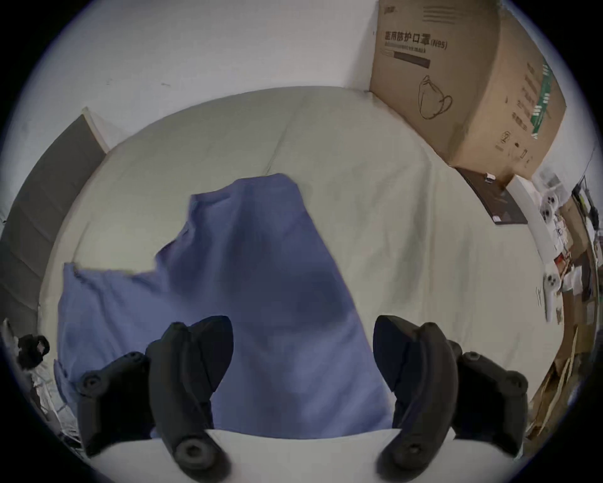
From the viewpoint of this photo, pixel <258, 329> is 0.150 meters away.
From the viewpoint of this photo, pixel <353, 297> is 0.164 meters away.
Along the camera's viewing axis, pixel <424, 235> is 0.197 meters out.
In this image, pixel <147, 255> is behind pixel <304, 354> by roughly 0.052 meters.
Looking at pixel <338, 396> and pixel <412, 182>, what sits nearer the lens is pixel <338, 396>.
